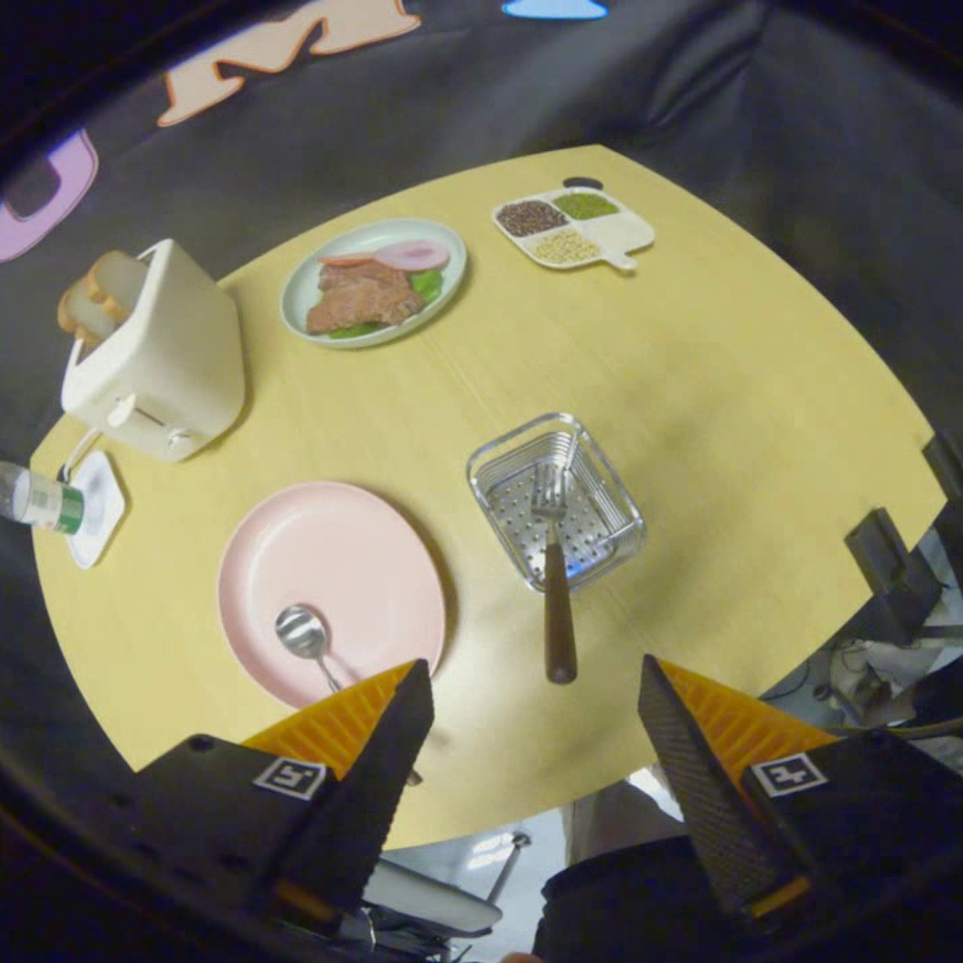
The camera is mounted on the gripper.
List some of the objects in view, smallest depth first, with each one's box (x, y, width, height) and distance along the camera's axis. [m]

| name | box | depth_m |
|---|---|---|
| metal spoon | [276, 605, 147, 180] | 0.286 |
| pink plate | [218, 481, 227, 227] | 0.309 |
| black clamp | [845, 507, 63, 90] | 0.321 |
| cooked meat | [306, 272, 118, 62] | 0.336 |
| white divided tray | [491, 187, 164, 85] | 0.410 |

